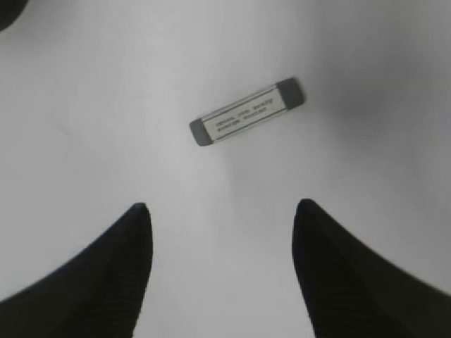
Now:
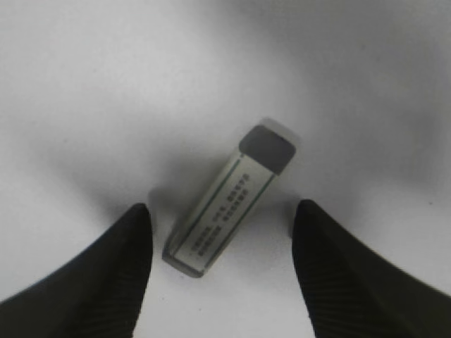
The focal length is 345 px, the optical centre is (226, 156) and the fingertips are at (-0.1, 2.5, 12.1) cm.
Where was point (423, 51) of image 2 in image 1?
[395, 84]
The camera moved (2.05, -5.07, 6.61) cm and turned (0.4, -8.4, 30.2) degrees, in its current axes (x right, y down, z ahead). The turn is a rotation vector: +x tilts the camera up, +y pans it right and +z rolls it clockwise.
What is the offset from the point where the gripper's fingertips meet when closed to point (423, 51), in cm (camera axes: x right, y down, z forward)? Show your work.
Match in image 1: (395, 84)
Lens distortion: small
Corrected for the turn = (395, 84) rotated by (-0.4, 8.4, -30.2) degrees = (395, -13)
Parallax in y = -13 − 51 = -64 px
Pixels from centre = -13 − 156 = -169 px
Depth = (focal length × move down − pixels from centre × move ahead) ÷ parallax = (345 × (-5.07) − (-169) × 6.61) ÷ (-64) = (-1749.15 − (-1117.09)) ÷ (-64) = -632.06 ÷ (-64) = 9.9 cm
Right of the camera = (x − centre x) × depth ÷ focal length = (423 − 226) × 9.9 ÷ 345 = 5.7 cm
Down from the camera = (y − centre y) × depth ÷ focal length = (51 − 156) × 9.9 ÷ 345 = -3.0 cm
Offset = (right, down, depth) − fingertips = (5.7, -3.0, 9.9) − (-0.1, 2.5, 12.1) = (5.8, -5.5, -2.2) cm
If I closed now, would that point be between the fingertips? no
